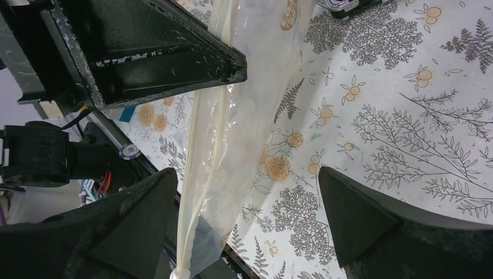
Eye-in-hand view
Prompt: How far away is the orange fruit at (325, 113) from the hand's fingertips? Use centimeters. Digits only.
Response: 15.7

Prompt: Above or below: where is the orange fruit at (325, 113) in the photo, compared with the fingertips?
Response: above

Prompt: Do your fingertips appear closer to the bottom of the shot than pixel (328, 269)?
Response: no

